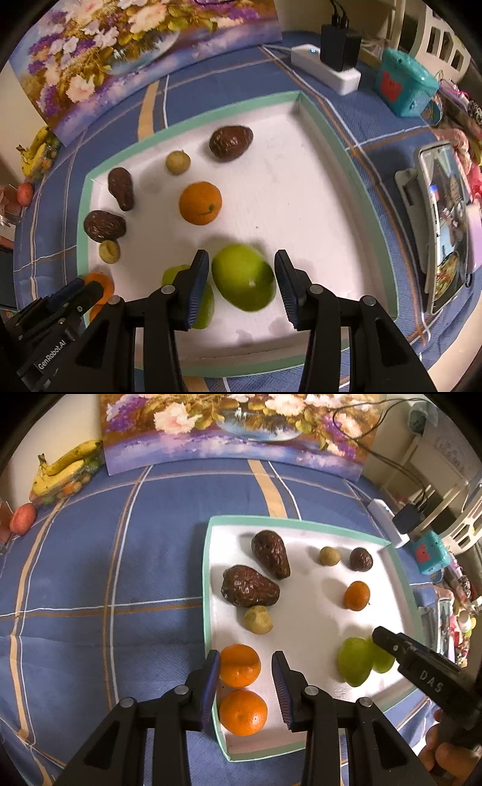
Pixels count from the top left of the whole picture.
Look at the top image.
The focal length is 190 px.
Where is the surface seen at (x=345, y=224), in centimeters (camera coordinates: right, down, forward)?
(8.8, 1.5, 13.6)

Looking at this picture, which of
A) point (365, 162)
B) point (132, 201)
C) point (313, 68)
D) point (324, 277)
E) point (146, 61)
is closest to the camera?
point (324, 277)

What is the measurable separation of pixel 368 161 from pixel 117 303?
0.223 metres

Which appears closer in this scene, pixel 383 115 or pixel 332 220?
pixel 332 220

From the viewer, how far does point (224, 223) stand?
0.513 feet

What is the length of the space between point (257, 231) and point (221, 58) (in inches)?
12.58

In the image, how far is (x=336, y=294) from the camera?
120mm

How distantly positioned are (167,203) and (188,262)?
0.063 metres

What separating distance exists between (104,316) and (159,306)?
27 mm

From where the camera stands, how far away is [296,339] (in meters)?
0.114

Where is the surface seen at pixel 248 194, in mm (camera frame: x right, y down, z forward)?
(7, -11, 161)

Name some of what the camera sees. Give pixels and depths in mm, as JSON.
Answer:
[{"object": "blurred green fruit", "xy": [244, 280], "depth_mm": 100}]

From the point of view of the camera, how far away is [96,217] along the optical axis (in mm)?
154

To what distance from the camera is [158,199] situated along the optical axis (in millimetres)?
177

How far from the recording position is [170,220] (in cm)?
16.6

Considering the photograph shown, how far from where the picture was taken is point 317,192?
150 millimetres

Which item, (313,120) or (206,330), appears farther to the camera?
(313,120)

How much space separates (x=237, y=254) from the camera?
107 millimetres
